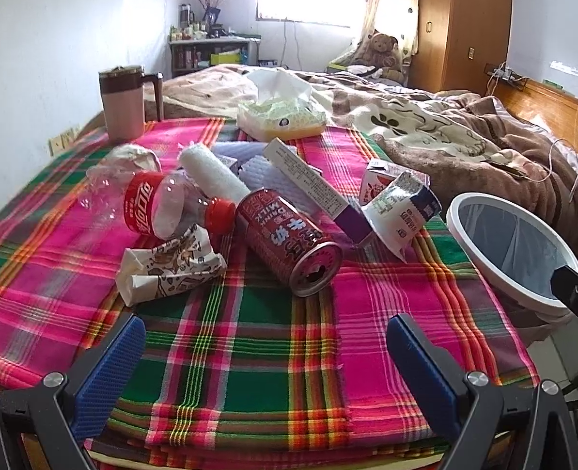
Q: Depth to the spot at pixel 328,337, please. (in m)
A: 0.190 metres
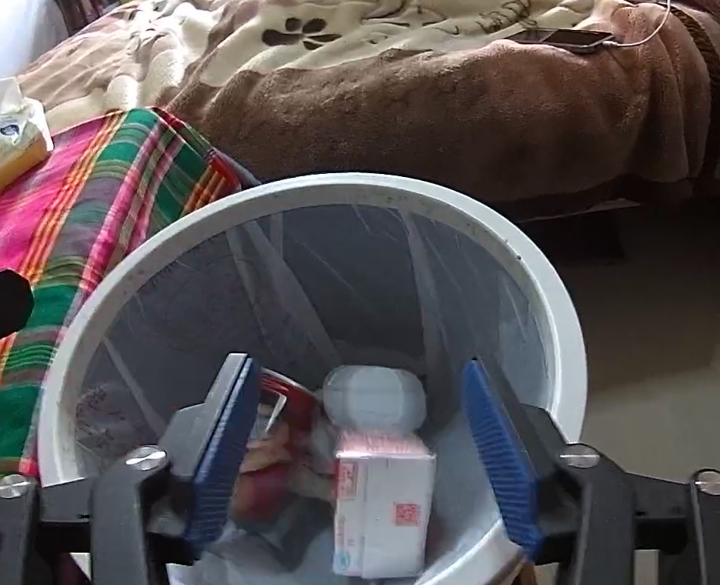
Q: Depth to the spot at pixel 591,337, please. (in m)
A: 0.727 metres
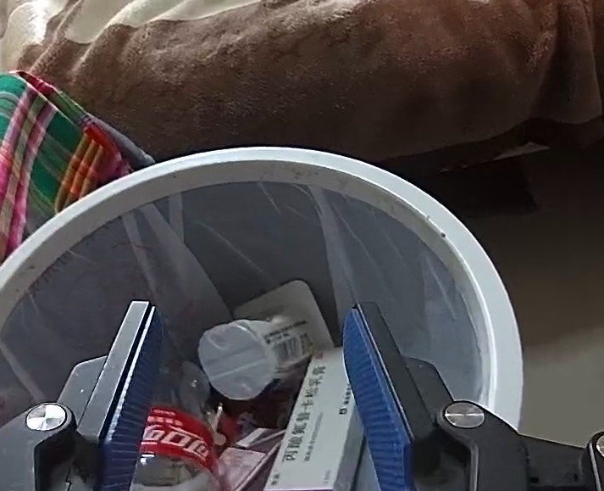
Q: Depth to the spot at pixel 562,410, please. (in m)
A: 0.636 metres
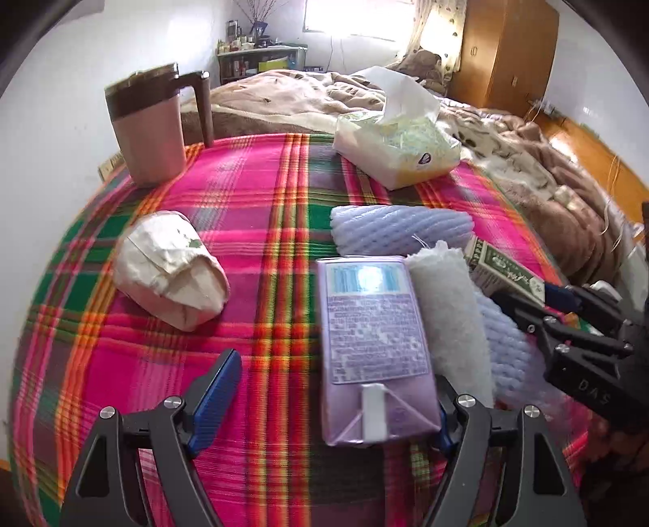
Q: Depth to the spot at pixel 402,323, please. (in m)
A: 0.083 metres
